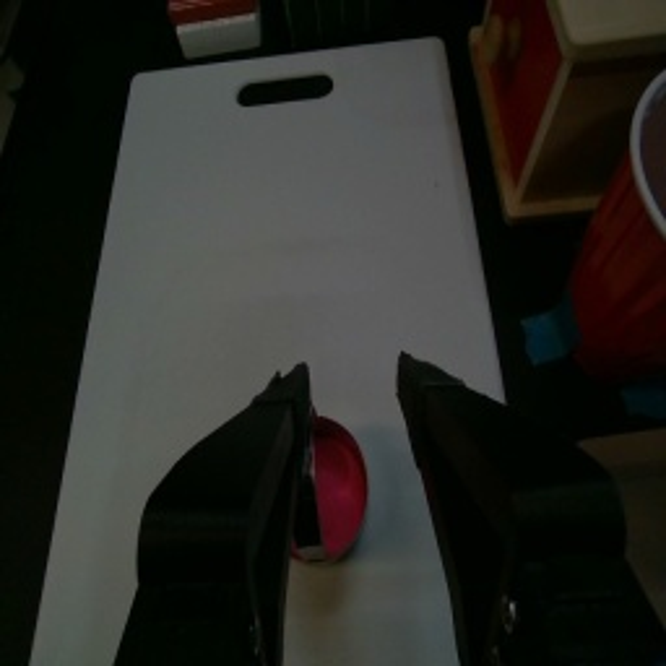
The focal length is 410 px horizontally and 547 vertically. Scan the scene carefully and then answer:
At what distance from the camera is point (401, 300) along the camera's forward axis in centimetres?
26.7

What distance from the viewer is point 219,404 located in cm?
25.6

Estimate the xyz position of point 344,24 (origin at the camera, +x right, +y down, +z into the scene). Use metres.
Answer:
(0.012, -0.202, 0.352)

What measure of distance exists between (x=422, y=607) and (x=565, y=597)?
0.525 ft

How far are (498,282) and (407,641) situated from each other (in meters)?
0.17

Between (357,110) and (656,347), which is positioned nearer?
(656,347)

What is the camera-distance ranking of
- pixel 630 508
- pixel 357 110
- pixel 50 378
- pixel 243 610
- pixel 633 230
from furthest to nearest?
pixel 357 110 > pixel 50 378 > pixel 630 508 > pixel 633 230 > pixel 243 610

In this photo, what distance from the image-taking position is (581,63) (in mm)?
202

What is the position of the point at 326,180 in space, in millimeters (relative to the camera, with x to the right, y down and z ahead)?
(-3, -86, 305)

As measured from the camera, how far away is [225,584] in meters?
0.07

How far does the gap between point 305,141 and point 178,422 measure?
0.18 m

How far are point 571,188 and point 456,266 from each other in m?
0.08

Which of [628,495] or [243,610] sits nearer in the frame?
[243,610]

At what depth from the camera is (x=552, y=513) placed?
0.231 ft

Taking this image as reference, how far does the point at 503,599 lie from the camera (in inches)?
3.03

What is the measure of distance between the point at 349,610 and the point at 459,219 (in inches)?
7.83

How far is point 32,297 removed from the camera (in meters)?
0.30

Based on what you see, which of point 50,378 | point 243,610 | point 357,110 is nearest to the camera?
point 243,610

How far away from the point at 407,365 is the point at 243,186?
0.722 feet

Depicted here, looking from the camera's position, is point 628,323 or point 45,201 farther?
point 45,201

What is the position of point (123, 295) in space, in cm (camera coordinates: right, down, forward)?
(-14.8, -2.1, 28.9)

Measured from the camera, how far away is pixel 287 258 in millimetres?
285

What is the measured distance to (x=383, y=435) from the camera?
24.0cm
